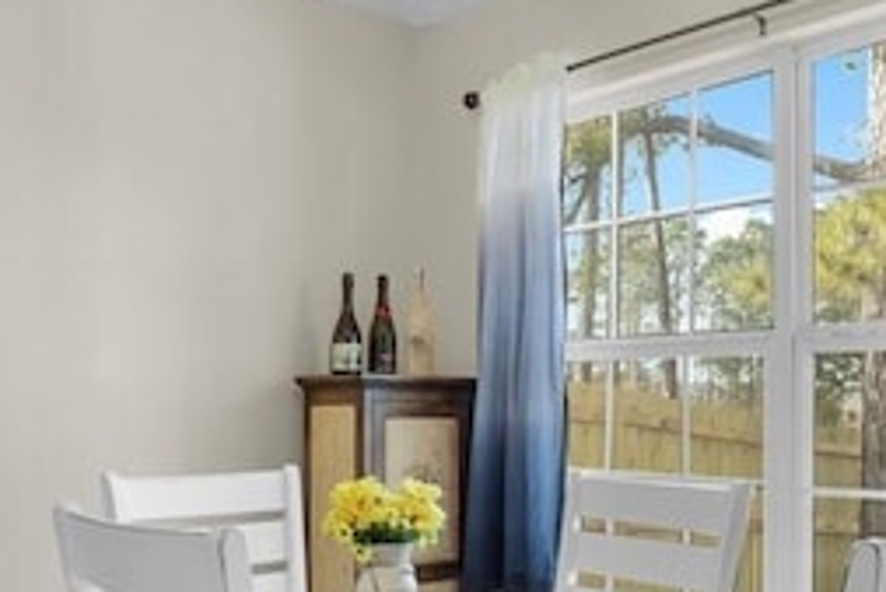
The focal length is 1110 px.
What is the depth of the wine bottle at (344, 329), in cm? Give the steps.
Edges: (347, 272), (346, 374)
Actual span ≈ 32.4 cm
Apparent span = √((347 − 346)² + (374 − 272)²) = 102 px
Depth = focal length × actual span / apparent span = 1110 × 32.4 / 102 = 352.6 cm
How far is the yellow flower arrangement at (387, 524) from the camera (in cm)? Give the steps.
Edges: (325, 518), (449, 518)
Actual span ≈ 21.2 cm
Apparent span = 449 − 325 = 124 px
Depth = focal length × actual span / apparent span = 1110 × 21.2 / 124 = 189.8 cm
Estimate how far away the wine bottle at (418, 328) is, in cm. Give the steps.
Edges: (420, 267), (419, 376)
Actual span ≈ 35.8 cm
Apparent span = √((420 − 419)² + (376 − 267)²) = 109 px
Depth = focal length × actual span / apparent span = 1110 × 35.8 / 109 = 364.6 cm
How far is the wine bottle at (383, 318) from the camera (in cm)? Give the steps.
Edges: (382, 274), (381, 375)
Actual span ≈ 32.6 cm
Apparent span = √((382 − 381)² + (375 − 274)²) = 101 px
Depth = focal length × actual span / apparent span = 1110 × 32.6 / 101 = 358.3 cm
